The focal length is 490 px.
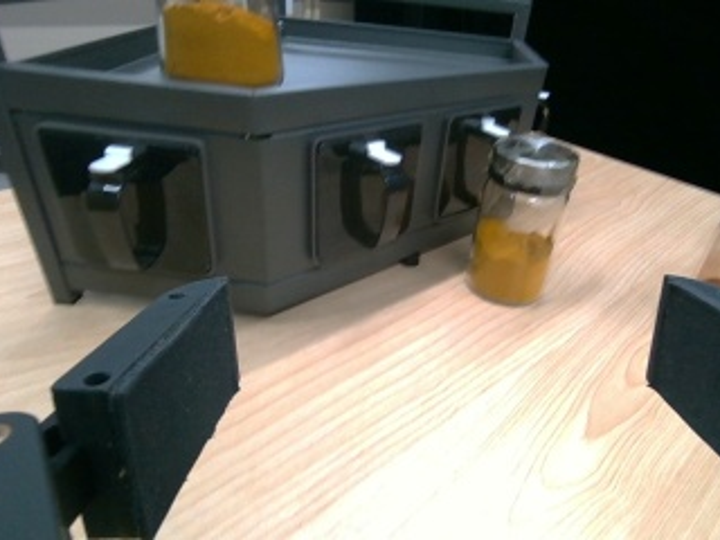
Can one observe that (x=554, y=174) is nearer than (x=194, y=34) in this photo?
No

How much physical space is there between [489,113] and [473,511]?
0.261 metres

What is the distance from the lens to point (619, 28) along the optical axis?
907 mm

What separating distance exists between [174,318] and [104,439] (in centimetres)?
2.3

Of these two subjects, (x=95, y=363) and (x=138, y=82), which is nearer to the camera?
(x=95, y=363)

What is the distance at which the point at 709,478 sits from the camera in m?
0.230

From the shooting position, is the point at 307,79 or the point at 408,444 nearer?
the point at 408,444

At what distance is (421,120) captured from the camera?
0.309 meters

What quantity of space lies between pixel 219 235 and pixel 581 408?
229 mm

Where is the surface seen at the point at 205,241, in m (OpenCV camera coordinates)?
(-0.089, -0.016, 0.288)

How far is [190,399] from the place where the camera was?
0.271 feet

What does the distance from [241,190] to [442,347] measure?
153 mm

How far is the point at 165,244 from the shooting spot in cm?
29.1

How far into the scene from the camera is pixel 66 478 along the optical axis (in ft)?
0.206

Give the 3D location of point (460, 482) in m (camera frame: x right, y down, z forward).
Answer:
(0.047, 0.100, 0.226)

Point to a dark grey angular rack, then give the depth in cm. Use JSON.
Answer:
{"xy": [284, 169], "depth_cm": 27.0}

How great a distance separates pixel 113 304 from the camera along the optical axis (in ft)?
1.093

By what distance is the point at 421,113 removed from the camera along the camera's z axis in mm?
305
